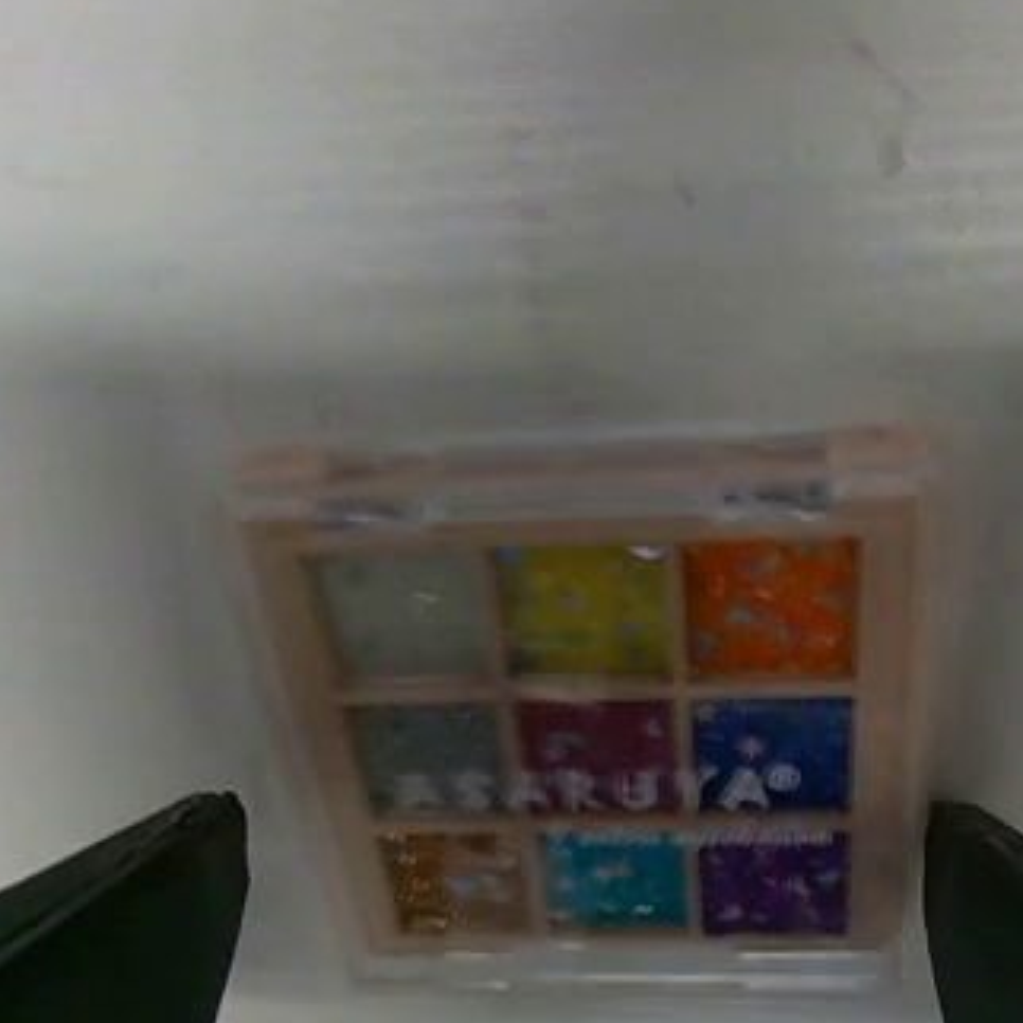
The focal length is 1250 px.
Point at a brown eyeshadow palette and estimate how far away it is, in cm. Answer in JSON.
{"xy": [602, 729], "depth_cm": 13.9}
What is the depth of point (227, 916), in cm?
14.5
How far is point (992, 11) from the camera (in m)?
0.099
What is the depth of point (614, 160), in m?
0.108
